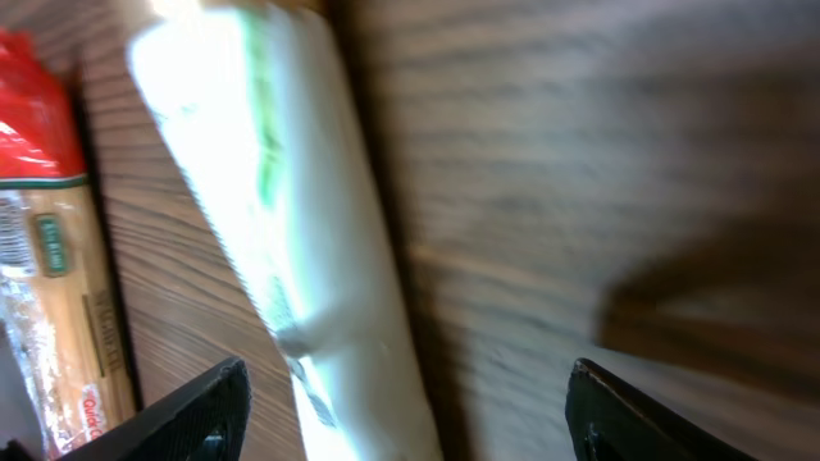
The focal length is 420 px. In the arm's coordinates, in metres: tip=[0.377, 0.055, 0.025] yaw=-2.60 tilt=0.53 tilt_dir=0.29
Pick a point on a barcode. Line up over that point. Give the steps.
Barcode: at (23, 266)
Spot straight below the gripper: (463, 315)
Error right in the image ≈ -0.222 m
Error up in the image ≈ -0.020 m (measured in the arm's xy plane; from this camera angle, the point appears above the landing spot)
Image right, in the arm's axes = (cos(yaw), sin(yaw)) = (cos(-2.60), sin(-2.60)) = (-0.857, -0.516)
Image up, in the arm's axes = (-sin(yaw), cos(yaw)) = (0.516, -0.857)
Move = error right * image right + error up * image up = -0.222 * (-0.857, -0.516) + (-0.020) * (0.516, -0.857) = (0.180, 0.132) m
Goal = tip + move = (0.377, 0.055) + (0.180, 0.132) = (0.557, 0.187) m
Distance to move = sqrt(0.180^2 + 0.132^2) = 0.223 m
Lined up before the move (within 0.02 m)? 0.223 >= 0.02, so no
